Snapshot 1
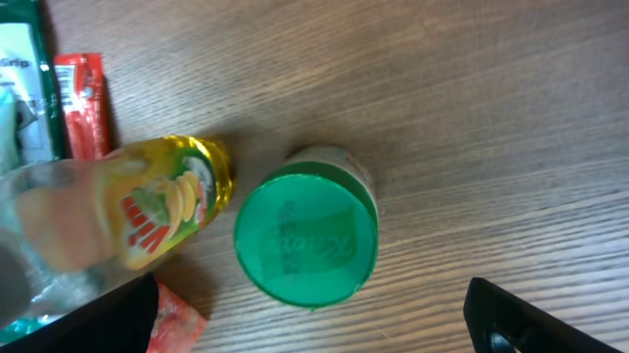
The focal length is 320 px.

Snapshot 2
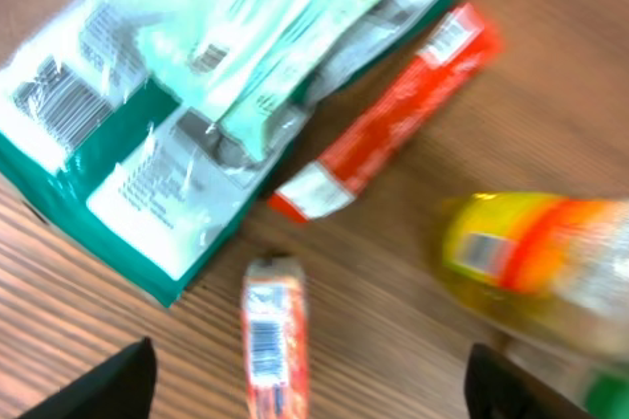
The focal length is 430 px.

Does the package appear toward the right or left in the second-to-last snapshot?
Left.
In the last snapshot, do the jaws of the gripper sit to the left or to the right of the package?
Left.
